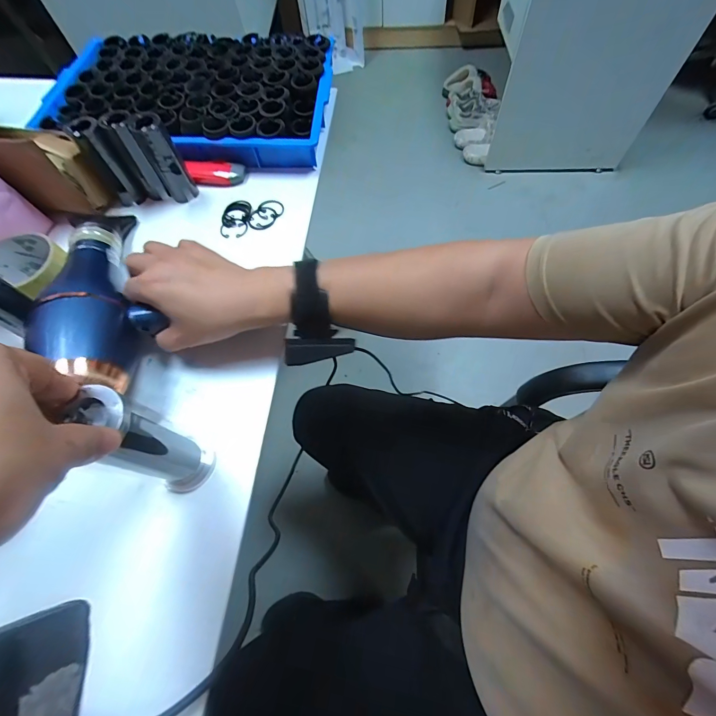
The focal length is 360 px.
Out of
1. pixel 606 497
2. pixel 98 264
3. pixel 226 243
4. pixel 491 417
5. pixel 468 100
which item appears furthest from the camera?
pixel 468 100

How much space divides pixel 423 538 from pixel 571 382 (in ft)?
1.016

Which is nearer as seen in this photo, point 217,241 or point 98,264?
point 98,264

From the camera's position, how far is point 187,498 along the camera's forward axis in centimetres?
34.1

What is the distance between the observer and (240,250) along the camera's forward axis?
0.471 metres

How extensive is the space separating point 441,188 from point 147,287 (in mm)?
1470

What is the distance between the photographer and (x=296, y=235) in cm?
49.3

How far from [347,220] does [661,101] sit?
4.588 ft

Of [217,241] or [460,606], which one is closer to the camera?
[460,606]

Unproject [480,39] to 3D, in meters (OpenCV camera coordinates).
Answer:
(0.665, -1.724, 1.838)

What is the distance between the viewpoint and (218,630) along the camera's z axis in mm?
300

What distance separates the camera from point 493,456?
1.620ft

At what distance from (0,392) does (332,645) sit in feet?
1.494

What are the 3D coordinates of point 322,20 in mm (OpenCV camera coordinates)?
(-173, -1708, 1768)

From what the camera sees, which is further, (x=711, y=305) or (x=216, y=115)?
(x=216, y=115)

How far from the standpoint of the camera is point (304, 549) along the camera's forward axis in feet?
3.118

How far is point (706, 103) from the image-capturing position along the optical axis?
1438mm

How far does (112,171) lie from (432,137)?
1455 mm

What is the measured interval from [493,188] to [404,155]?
16.18 inches

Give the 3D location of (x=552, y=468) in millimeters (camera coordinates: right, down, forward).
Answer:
(175, 98, 315)

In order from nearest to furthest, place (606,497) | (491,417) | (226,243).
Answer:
(606,497), (226,243), (491,417)

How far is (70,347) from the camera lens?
1.229 ft

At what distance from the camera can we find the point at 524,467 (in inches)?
14.22
